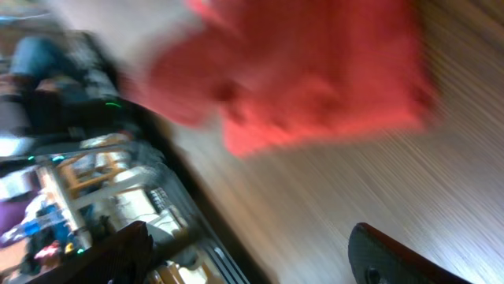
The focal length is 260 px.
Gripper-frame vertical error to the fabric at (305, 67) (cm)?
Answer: 4.3 centimetres up
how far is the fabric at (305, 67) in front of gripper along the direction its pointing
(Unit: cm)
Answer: about 11.8 centimetres
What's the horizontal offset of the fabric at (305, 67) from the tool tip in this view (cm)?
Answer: 3.9 centimetres right
